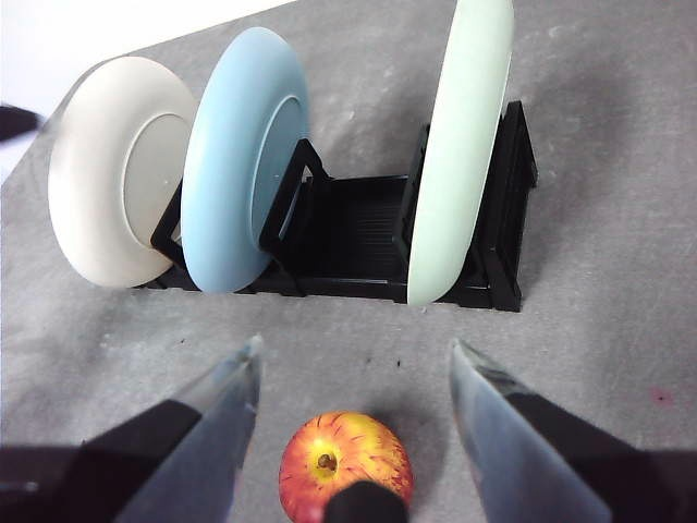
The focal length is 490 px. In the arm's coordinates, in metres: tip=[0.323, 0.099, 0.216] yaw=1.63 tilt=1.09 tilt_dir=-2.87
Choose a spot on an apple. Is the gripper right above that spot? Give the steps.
Apple: at (340, 449)
Going straight down, the gripper lands at: (488, 514)
Error right in the image ~ -0.065 m
Error up in the image ~ 0.025 m
Image right, in the arm's axes = (cos(yaw), sin(yaw)) = (cos(1.63), sin(1.63)) = (-0.059, 0.998)
Image up, in the arm's axes = (-sin(yaw), cos(yaw)) = (-0.998, -0.059)
Move = error right * image right + error up * image up = -0.065 * (-0.059, 0.998) + 0.025 * (-0.998, -0.059) = (-0.021, -0.066) m
New position = tip + move = (0.323, 0.099) + (-0.021, -0.066) = (0.302, 0.033) m
Distance to move = sqrt((-0.021)**2 + (-0.066)**2) = 0.069 m
Lined up (within 0.02 m)? 0.069 >= 0.02, so no
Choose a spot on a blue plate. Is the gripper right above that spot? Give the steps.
Blue plate: at (251, 122)
Going straight down, the gripper lands at: (488, 514)
Error right in the image ~ -0.081 m
Error up in the image ~ 0.187 m
Image right, in the arm's axes = (cos(yaw), sin(yaw)) = (cos(1.63), sin(1.63)) = (-0.059, 0.998)
Image up, in the arm's axes = (-sin(yaw), cos(yaw)) = (-0.998, -0.059)
Move = error right * image right + error up * image up = -0.081 * (-0.059, 0.998) + 0.187 * (-0.998, -0.059) = (-0.182, -0.092) m
New position = tip + move = (0.323, 0.099) + (-0.182, -0.092) = (0.141, 0.007) m
Distance to move = sqrt((-0.182)**2 + (-0.092)**2) = 0.204 m
Lined up (within 0.02 m)? 0.204 >= 0.02, so no
